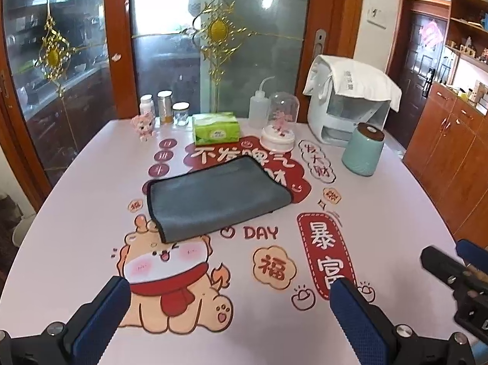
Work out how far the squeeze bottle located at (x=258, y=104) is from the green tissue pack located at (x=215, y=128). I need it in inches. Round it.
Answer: 8
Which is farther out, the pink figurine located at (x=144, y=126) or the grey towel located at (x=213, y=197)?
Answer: pink figurine
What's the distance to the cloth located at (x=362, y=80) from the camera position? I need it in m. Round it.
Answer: 0.55
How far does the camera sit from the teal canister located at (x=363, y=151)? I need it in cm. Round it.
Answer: 58
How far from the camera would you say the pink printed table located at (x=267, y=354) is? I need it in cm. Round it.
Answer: 31
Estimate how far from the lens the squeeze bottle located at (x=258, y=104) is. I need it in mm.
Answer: 724
